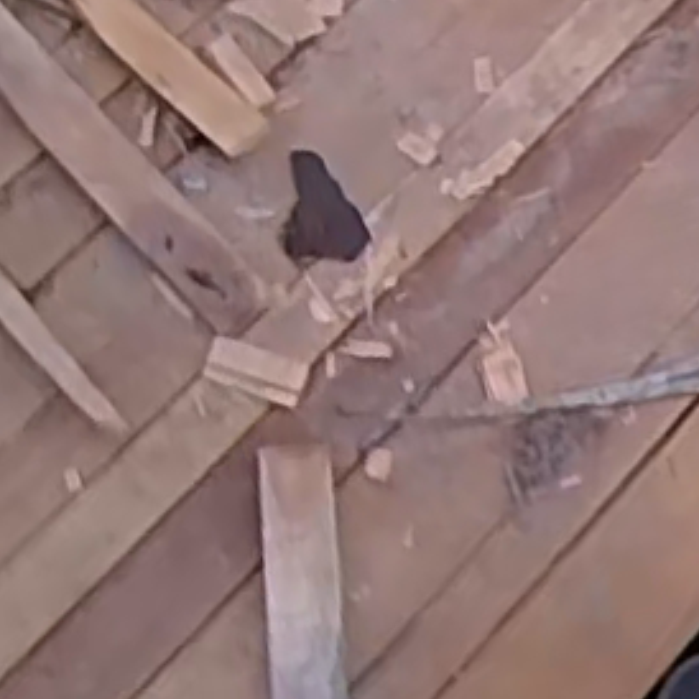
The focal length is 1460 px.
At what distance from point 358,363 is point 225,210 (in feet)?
0.614

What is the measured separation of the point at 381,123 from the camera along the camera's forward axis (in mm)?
1344

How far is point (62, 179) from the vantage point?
1307mm

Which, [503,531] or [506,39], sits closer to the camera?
[503,531]

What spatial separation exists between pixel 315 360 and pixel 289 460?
95mm

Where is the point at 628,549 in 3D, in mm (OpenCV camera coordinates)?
(230, 164, 1214)

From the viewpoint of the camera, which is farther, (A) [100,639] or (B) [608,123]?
(B) [608,123]

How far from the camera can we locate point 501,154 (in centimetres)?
132.9

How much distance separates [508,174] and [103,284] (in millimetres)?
378

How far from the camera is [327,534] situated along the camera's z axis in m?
1.211

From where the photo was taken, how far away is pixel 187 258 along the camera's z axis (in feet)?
4.187

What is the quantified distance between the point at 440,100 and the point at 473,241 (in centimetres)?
14.6

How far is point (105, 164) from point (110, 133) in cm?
3.1

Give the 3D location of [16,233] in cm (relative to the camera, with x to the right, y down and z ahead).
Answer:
(-29.5, -10.3, 129.1)

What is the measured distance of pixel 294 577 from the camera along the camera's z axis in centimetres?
120.0

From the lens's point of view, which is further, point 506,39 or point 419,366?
point 506,39

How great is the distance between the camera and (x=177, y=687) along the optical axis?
1.172 metres

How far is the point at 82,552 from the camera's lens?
47.70 inches

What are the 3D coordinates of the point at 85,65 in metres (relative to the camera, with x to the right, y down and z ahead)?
(-0.242, -0.261, 1.326)

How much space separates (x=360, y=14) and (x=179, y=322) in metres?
0.352

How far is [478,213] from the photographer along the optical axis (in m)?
1.318
